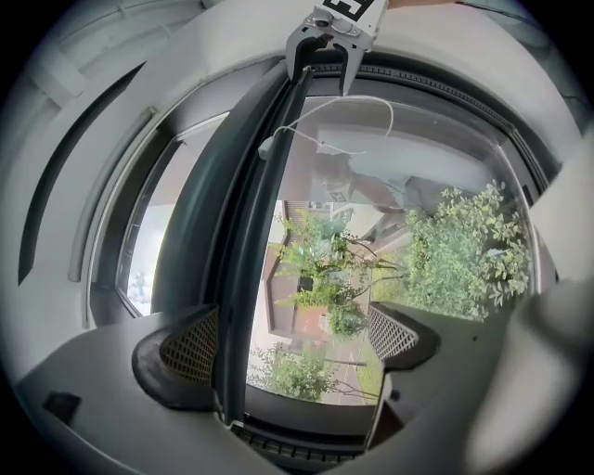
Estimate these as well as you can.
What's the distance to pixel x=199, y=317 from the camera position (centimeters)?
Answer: 6.8 cm, roughly.
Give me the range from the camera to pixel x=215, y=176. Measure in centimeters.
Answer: It's 11.4 cm away.
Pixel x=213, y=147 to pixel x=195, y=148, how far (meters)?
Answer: It's about 0.725 m.
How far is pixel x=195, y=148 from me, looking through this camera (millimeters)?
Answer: Around 557 mm.
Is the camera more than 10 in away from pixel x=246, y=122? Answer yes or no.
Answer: No
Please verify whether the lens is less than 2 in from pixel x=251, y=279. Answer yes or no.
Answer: No
